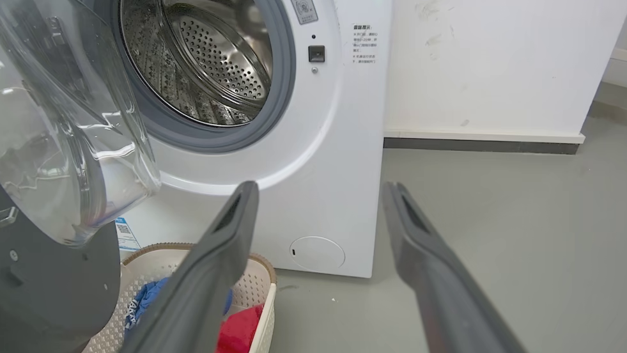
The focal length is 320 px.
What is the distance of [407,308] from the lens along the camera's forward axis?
2.112ft

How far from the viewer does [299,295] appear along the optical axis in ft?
2.247

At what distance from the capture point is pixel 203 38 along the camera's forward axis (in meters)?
0.833

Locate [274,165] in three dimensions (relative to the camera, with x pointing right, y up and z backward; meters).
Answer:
(-0.069, 0.020, -0.555)

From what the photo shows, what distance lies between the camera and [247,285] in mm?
616

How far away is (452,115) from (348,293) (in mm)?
699

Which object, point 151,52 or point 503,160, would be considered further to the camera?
point 503,160

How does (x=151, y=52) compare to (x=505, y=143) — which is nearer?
(x=151, y=52)

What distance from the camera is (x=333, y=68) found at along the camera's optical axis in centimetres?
43.9

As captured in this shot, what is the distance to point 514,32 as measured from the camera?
88.2cm

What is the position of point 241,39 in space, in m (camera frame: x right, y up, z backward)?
(-0.189, 0.358, -0.820)

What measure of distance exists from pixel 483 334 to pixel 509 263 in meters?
0.795

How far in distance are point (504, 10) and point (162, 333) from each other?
1.091m

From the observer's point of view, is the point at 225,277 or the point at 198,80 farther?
the point at 198,80

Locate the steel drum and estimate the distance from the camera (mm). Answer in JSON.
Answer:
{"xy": [215, 54], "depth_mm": 852}

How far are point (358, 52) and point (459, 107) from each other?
29.58 inches

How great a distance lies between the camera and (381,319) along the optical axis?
629mm

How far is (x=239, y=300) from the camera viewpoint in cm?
64.1
